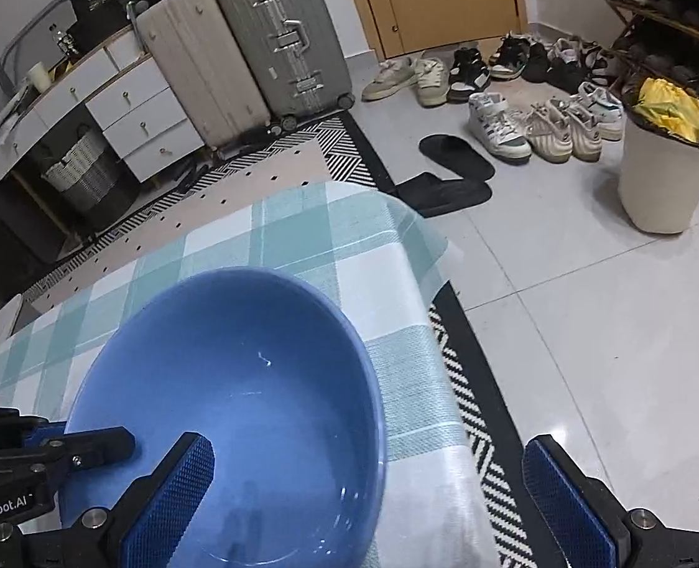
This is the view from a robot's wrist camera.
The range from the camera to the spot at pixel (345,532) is 14.6 centimeters.
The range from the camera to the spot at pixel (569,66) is 111.7 centimeters.
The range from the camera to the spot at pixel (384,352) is 22.0 centimeters.
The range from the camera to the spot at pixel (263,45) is 118.7 centimeters.
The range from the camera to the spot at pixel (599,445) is 48.8 centimeters.
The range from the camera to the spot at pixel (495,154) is 99.5 centimeters.
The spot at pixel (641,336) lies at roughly 57.4 centimeters from the camera.
